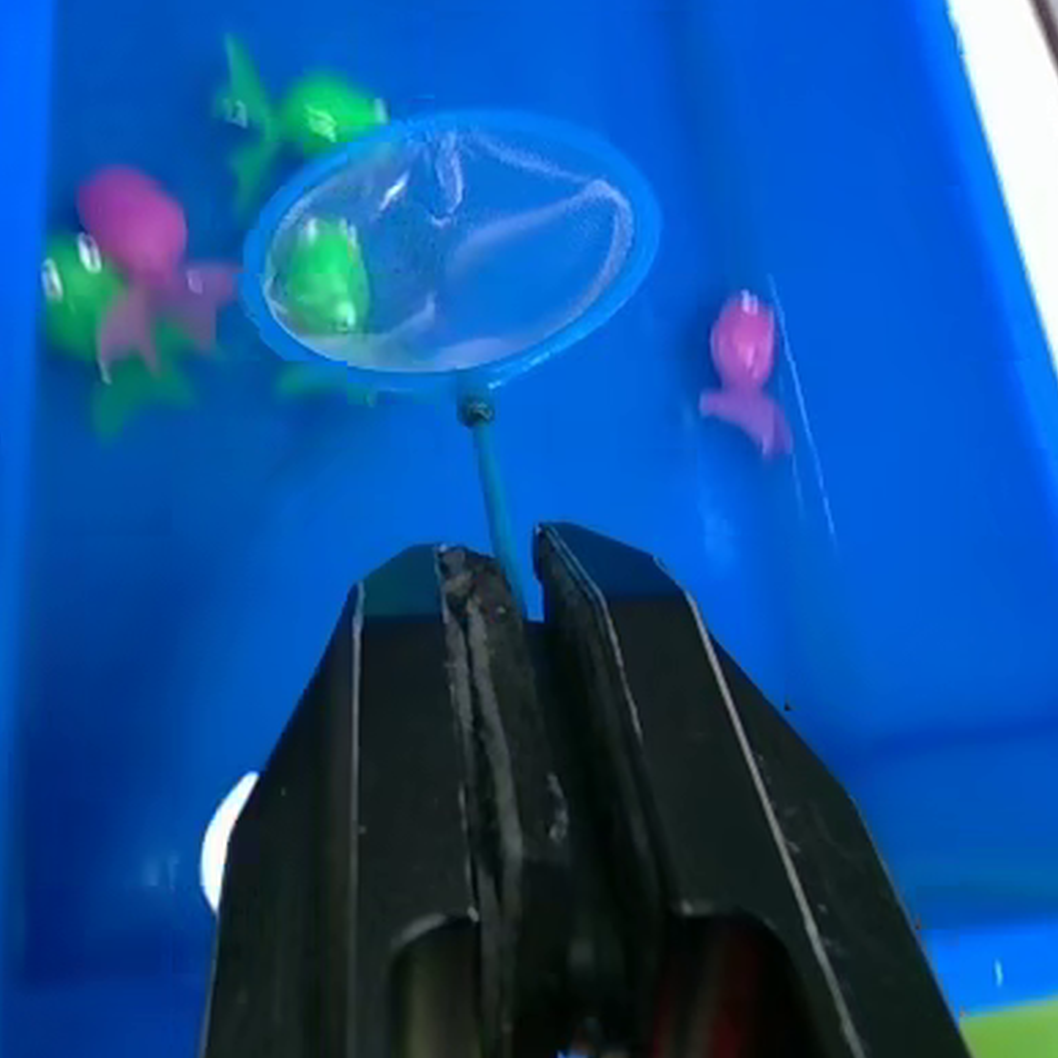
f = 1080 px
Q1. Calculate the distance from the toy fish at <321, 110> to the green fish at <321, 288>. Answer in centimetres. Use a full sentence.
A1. The distance separating the toy fish at <321, 110> and the green fish at <321, 288> is roughly 6 cm.

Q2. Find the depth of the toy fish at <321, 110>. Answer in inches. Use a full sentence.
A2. From where the picture was taken, the toy fish at <321, 110> is about 9 in away.

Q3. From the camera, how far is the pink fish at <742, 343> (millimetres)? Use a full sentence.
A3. The pink fish at <742, 343> is at a depth of 251 mm.

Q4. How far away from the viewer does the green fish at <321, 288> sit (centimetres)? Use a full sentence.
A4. Measured from the camera, the green fish at <321, 288> is 19 cm away.

